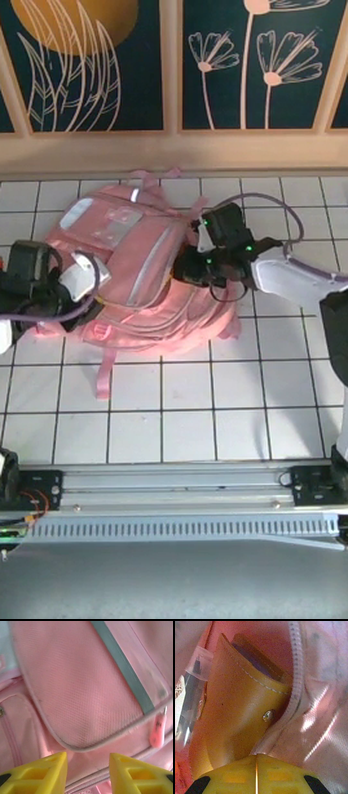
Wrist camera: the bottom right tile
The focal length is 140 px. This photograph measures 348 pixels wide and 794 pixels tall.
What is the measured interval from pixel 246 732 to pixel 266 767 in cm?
2.9

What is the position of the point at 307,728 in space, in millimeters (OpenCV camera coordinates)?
(34, 15, 107)

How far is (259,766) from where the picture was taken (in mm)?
72

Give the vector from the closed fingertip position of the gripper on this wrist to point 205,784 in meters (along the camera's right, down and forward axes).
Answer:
(-0.020, -0.003, -0.035)

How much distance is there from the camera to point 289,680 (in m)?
0.10

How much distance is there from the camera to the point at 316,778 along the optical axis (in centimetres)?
6.2

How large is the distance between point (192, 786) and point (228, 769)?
18 mm

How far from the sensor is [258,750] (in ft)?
0.34

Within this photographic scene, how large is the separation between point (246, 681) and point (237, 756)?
5.1 centimetres

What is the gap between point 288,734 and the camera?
0.11 meters

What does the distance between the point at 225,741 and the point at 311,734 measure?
2.46 inches

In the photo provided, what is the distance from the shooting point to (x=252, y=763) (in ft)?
0.24

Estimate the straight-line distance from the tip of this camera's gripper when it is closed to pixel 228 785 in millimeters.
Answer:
37

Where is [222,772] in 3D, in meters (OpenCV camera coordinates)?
(-0.019, 0.032, 0.067)

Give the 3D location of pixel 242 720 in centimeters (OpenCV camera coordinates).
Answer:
(-1.2, 0.9, 8.9)

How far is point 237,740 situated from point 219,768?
0.03 m

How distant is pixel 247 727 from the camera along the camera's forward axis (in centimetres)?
9.2

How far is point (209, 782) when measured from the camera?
59 millimetres

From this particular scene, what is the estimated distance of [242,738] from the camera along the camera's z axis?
95 mm
